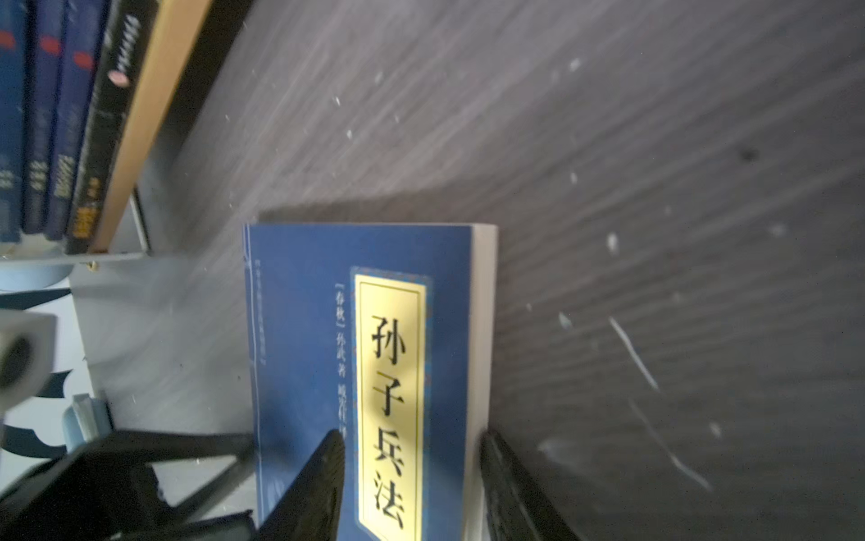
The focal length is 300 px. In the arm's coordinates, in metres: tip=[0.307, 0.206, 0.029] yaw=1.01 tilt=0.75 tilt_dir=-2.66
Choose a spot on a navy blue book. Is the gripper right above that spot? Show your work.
Navy blue book: pixel (371, 301)
Spot straight below the gripper: (414, 443)
Error right in the picture ≈ -0.017 m
Error up in the picture ≈ 0.041 m
Picture right, in the arm's axes = (cos(yaw), sin(yaw)) = (cos(1.01), sin(1.01)) = (0.532, 0.847)
Picture up, in the arm's axes = (-sin(yaw), cos(yaw)) = (-0.847, 0.532)
Move = error right × picture right + error up × picture up = -0.017 × (0.532, 0.847) + 0.041 × (-0.847, 0.532) = (-0.044, 0.007) m
Target = tip + move = (0.307, 0.206) + (-0.044, 0.007) = (0.263, 0.213) m
Distance to move = √((-0.044)² + 0.007²) = 0.045 m
Lined up (within 0.02 m)? 0.045 ≥ 0.02, so no
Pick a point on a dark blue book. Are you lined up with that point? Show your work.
Dark blue book: pixel (91, 25)
Spot straight below the gripper: (414, 443)
Error right in the picture ≈ -0.122 m
Error up in the picture ≈ 0.137 m
Picture right, in the arm's axes = (cos(yaw), sin(yaw)) = (cos(1.01), sin(1.01)) = (0.532, 0.847)
Picture up, in the arm's axes = (-sin(yaw), cos(yaw)) = (-0.847, 0.532)
Move = error right × picture right + error up × picture up = -0.122 × (0.532, 0.847) + 0.137 × (-0.847, 0.532) = (-0.181, -0.030) m
Target = tip + move = (0.307, 0.206) + (-0.181, -0.030) = (0.126, 0.176) m
Distance to move = √((-0.181)² + (-0.030)²) = 0.183 m
Lined up (within 0.02 m)? 0.183 ≥ 0.02, so no
